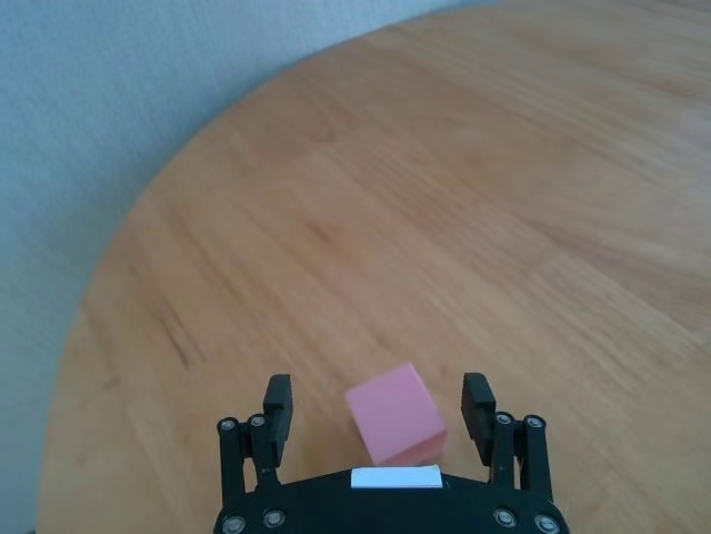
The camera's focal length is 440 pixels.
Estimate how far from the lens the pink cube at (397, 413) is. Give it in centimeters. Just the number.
16.5
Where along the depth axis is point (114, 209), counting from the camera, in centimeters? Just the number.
43.0
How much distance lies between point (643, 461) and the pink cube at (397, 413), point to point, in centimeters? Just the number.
10.1
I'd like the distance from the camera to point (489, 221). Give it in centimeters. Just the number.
25.3
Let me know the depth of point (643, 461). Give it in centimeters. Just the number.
17.1
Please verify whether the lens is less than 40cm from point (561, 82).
yes
